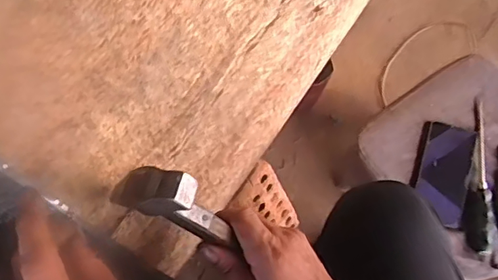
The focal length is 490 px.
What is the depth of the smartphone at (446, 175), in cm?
75.9
